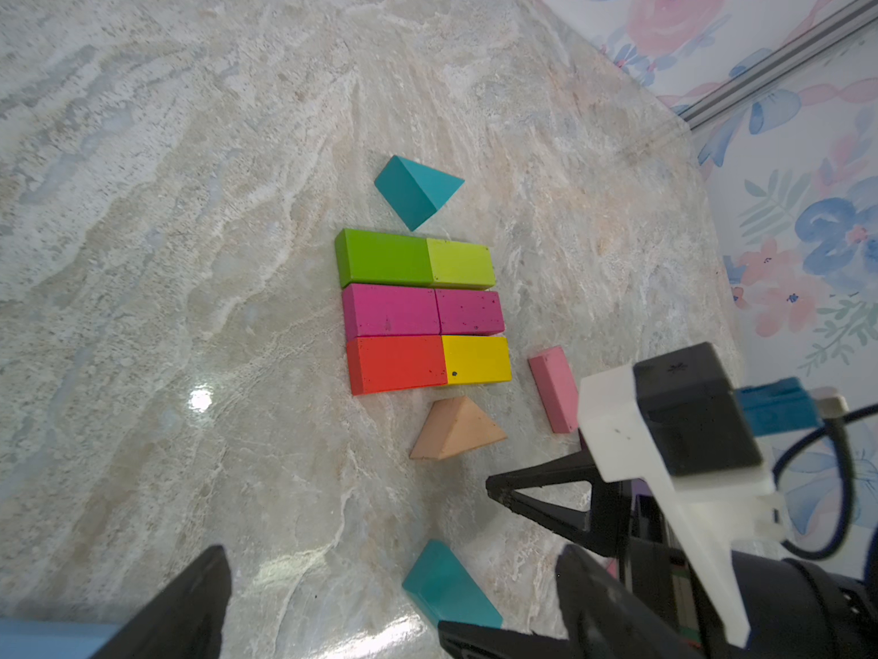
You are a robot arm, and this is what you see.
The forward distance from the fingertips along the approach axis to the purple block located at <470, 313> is 0.179 meters.
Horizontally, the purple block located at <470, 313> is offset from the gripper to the right.
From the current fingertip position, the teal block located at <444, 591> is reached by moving 0.026 meters right, 0.118 meters down and 0.066 meters forward.
